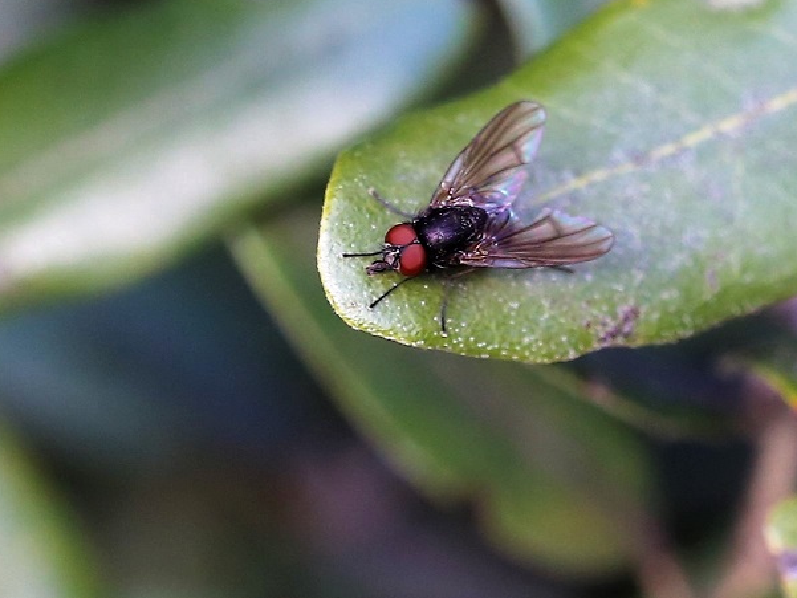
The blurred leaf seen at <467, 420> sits seven centimetres from the camera.
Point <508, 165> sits five centimetres from the camera.
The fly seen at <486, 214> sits six centimetres from the camera.
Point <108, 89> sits six centimetres from the camera.
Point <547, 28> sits seven centimetres from the camera.
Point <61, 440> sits eight centimetres from the camera.
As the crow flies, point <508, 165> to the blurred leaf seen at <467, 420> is two centimetres.
